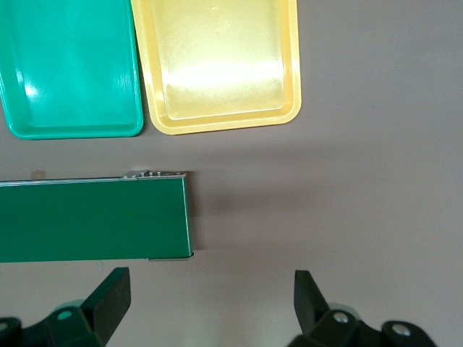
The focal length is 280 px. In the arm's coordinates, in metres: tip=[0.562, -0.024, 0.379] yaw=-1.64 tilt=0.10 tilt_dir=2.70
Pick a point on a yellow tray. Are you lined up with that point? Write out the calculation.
Yellow tray: at (294, 71)
Going straight down, the gripper lands at: (232, 164)
Gap right in the picture: about 0.106 m
Gap up in the picture: about 0.164 m
Picture right, in the arm's axes = (cos(yaw), sin(yaw)) = (cos(-1.64), sin(-1.64)) = (-0.069, -0.998)
Picture up, in the arm's axes = (-sin(yaw), cos(yaw)) = (0.998, -0.069)
Move = gap right * picture right + gap up * picture up = 0.106 * (-0.069, -0.998) + 0.164 * (0.998, -0.069) = (0.156, -0.117) m
Goal = tip + move = (0.562, -0.024) + (0.156, -0.117) = (0.718, -0.141) m
Length of the move = sqrt(0.156^2 + (-0.117)^2) = 0.195 m
Lined up (within 0.02 m)? 0.195 >= 0.02, so no
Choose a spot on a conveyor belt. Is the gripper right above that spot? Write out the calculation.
Conveyor belt: at (87, 217)
Going straight down, the gripper lands at: (232, 164)
Gap right in the picture: about -0.258 m
Gap up in the picture: about -0.082 m
Picture right, in the arm's axes = (cos(yaw), sin(yaw)) = (cos(-1.64), sin(-1.64)) = (-0.069, -0.998)
Picture up, in the arm's axes = (-sin(yaw), cos(yaw)) = (0.998, -0.069)
Move = gap right * picture right + gap up * picture up = -0.258 * (-0.069, -0.998) + (-0.082) * (0.998, -0.069) = (-0.064, 0.263) m
Goal = tip + move = (0.562, -0.024) + (-0.064, 0.263) = (0.498, 0.239) m
Length of the move = sqrt((-0.064)^2 + 0.263^2) = 0.271 m
Lined up (within 0.02 m)? 0.271 >= 0.02, so no
